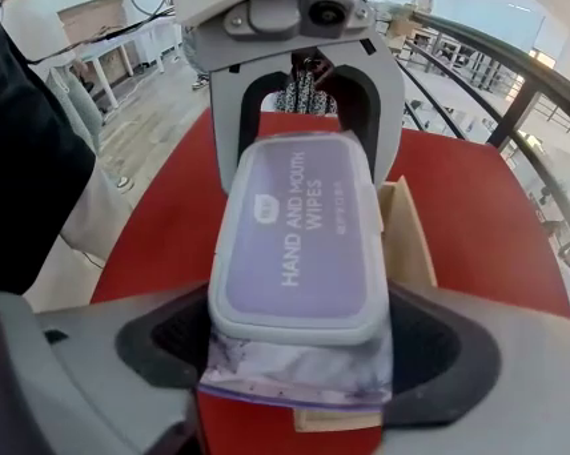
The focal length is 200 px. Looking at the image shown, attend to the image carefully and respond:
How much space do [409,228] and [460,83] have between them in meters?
0.97

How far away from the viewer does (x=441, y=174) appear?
0.34 metres

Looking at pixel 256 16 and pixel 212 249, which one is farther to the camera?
pixel 212 249

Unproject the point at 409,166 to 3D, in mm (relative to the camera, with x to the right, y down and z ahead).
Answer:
(253, -114, 349)

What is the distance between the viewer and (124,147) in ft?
5.17

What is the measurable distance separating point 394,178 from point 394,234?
163mm

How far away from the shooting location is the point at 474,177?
0.33m

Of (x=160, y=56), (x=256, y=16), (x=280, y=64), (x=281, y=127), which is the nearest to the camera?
(x=256, y=16)

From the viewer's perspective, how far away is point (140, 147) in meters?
1.56

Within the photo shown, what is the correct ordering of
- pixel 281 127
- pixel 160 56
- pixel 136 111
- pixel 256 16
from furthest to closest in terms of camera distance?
pixel 160 56, pixel 136 111, pixel 281 127, pixel 256 16

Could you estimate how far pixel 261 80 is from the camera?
0.10m

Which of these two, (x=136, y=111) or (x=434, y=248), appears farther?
(x=136, y=111)

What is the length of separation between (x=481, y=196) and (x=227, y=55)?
508 millimetres

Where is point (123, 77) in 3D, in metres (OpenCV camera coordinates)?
(-3.052, -2.519, 2.435)

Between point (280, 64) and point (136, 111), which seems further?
point (136, 111)

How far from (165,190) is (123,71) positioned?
435.7 centimetres

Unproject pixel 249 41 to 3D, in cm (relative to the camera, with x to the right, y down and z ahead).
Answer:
(-2.2, -10.1, 8.0)

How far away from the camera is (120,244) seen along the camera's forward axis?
27.7 cm

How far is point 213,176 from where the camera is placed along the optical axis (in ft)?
1.11

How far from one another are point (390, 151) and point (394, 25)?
1509 mm

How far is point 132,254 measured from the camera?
0.27m

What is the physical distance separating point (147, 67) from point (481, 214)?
4.92m

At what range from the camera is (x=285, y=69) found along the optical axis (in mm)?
93
